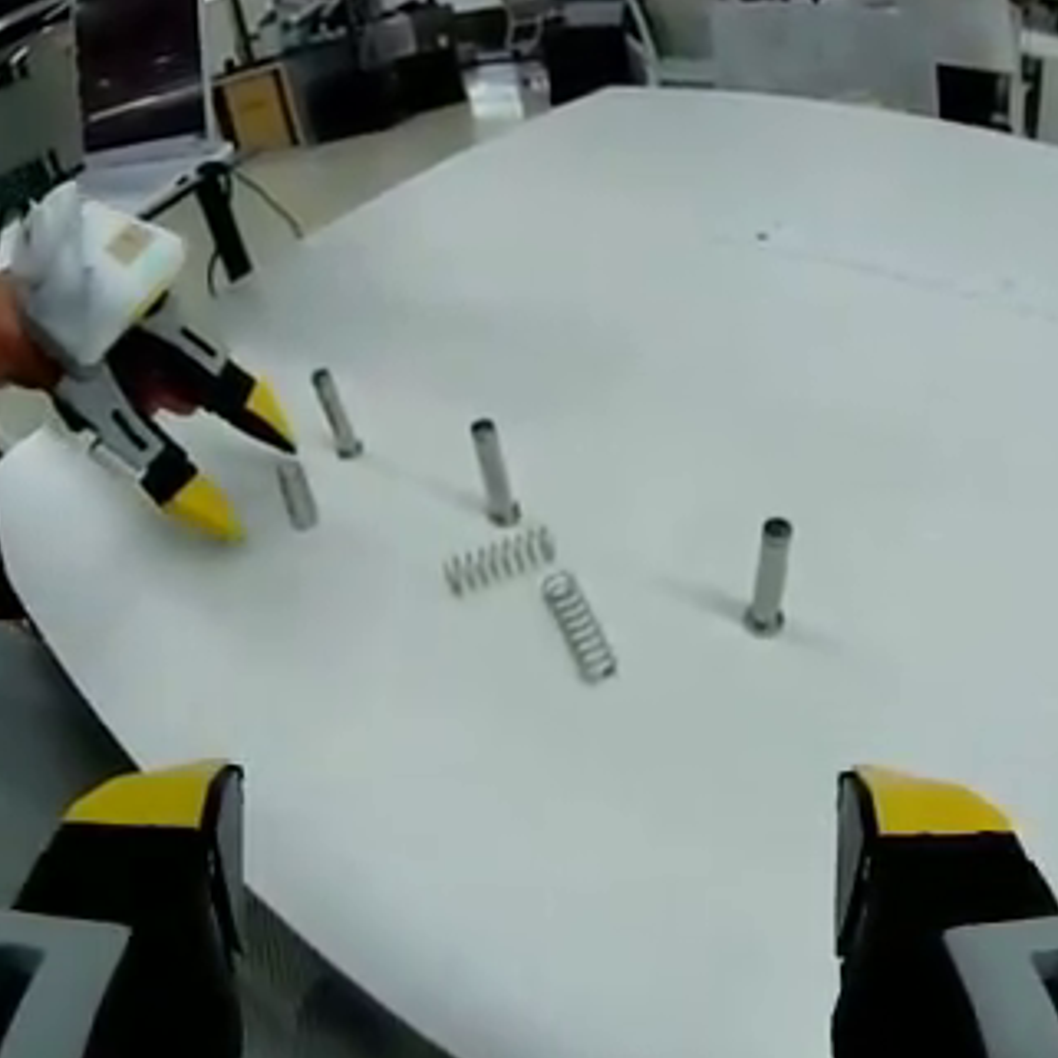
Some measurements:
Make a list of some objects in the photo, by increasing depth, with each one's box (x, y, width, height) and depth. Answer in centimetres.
- metal cylindrical pin: [745, 517, 46, 119]; 27.4 cm
- metal spring: [541, 570, 75, 112]; 28.5 cm
- metal spring: [445, 524, 109, 73]; 33.6 cm
- metal cylindrical pin: [471, 419, 50, 108]; 34.5 cm
- metal cylindrical pin: [277, 458, 43, 73]; 37.6 cm

